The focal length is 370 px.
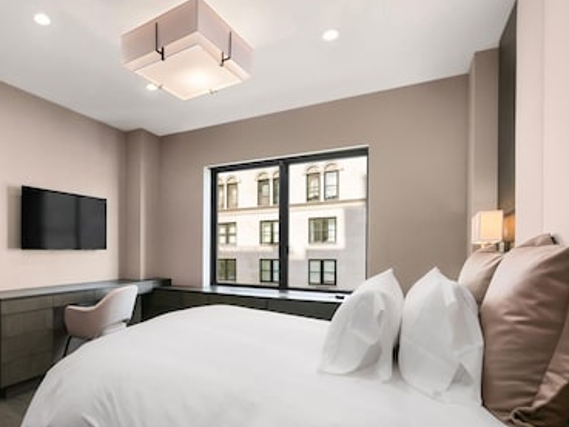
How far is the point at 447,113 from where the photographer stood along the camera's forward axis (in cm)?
368

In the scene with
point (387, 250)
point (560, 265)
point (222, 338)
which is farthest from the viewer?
point (387, 250)

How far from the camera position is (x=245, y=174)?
15.4 ft

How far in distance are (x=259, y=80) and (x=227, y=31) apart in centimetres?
109

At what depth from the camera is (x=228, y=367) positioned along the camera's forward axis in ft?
4.42

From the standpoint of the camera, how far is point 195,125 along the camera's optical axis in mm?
4463

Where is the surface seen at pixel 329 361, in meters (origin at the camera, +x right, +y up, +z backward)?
(0.15, -0.55, -1.37)

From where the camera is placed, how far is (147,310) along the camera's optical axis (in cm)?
406

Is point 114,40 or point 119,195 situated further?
point 119,195

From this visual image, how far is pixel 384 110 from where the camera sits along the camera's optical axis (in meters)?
3.86

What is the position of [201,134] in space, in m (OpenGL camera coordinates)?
(-1.07, 0.95, -4.53)

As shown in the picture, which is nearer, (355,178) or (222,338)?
(222,338)

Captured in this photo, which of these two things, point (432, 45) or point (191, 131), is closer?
point (432, 45)

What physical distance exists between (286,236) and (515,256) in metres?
2.86

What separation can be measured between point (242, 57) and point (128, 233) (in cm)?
280

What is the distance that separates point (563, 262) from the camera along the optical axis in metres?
1.22

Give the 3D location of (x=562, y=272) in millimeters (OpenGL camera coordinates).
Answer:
(742, -178, -1209)

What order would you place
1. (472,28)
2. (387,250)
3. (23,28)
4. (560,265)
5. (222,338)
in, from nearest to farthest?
1. (560,265)
2. (222,338)
3. (23,28)
4. (472,28)
5. (387,250)

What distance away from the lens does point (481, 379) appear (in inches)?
49.2

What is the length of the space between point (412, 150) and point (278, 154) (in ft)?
4.17

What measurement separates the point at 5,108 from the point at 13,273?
4.90 ft

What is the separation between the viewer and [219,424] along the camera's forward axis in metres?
1.11

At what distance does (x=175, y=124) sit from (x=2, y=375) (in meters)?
3.18
